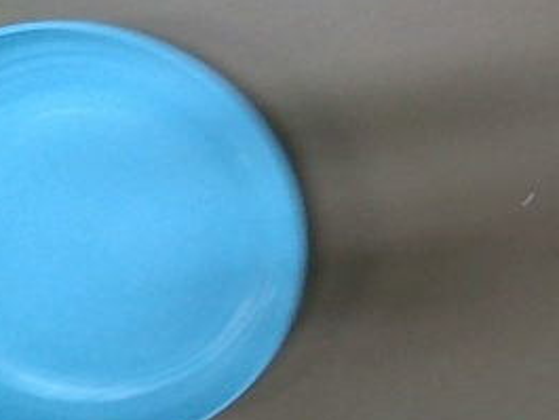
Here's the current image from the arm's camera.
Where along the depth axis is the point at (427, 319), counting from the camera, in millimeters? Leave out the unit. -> 396
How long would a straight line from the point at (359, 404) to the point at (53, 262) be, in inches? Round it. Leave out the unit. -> 6
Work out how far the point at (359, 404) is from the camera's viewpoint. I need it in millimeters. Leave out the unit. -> 410
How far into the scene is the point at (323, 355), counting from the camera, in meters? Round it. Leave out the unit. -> 0.40
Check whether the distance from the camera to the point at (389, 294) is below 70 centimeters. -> Yes
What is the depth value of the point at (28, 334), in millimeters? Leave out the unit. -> 398
